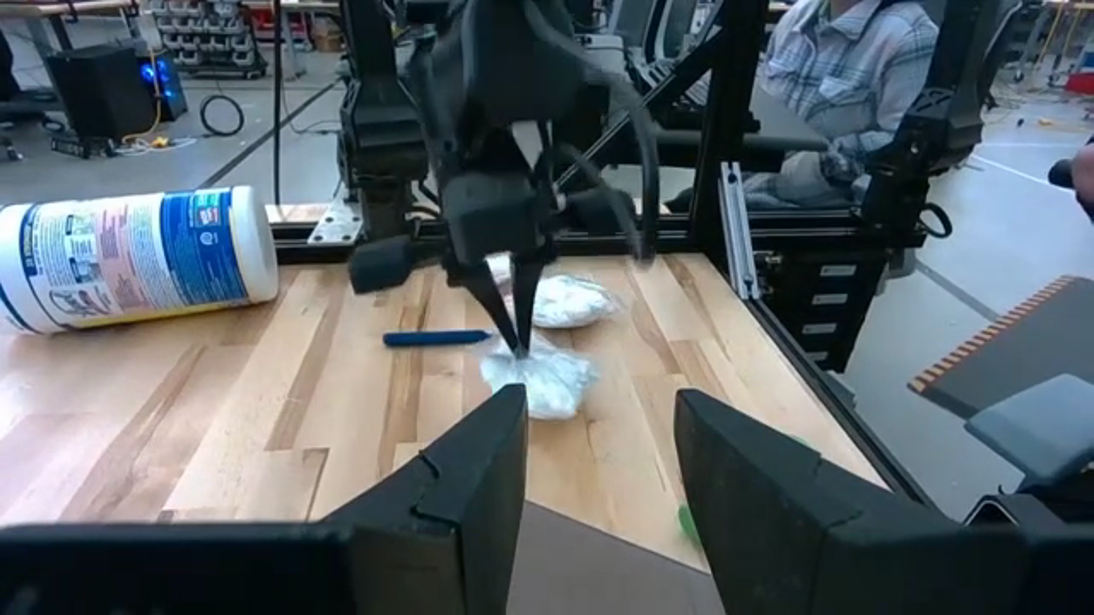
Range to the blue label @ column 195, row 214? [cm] I'd say 45.7 cm.
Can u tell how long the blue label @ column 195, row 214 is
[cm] It measures roughly 9.3 cm.
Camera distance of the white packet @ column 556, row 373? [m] That's 0.401 m.
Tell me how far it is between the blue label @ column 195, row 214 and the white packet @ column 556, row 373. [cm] ~33.0 cm
